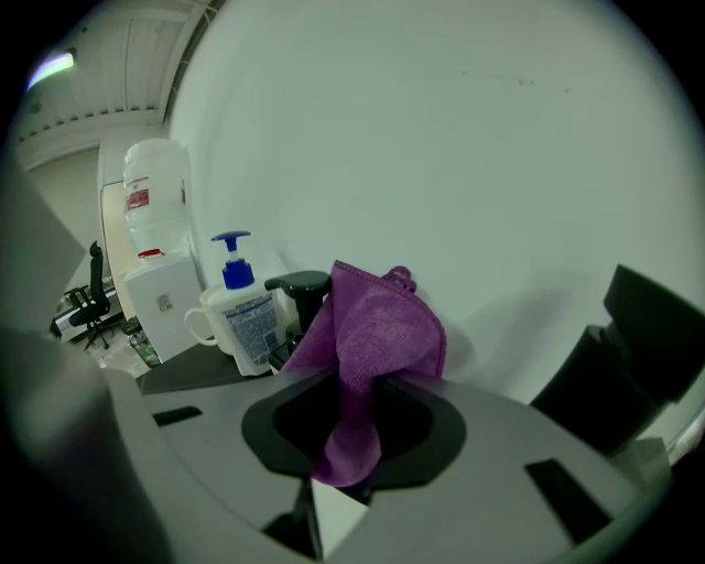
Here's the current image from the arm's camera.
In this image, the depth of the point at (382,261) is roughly 11.8cm.
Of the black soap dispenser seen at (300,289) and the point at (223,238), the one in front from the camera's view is the black soap dispenser seen at (300,289).
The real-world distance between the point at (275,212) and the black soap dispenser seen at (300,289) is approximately 10.6cm.
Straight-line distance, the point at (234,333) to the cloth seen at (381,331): 15.5cm.
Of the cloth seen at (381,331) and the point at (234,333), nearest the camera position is the cloth seen at (381,331).
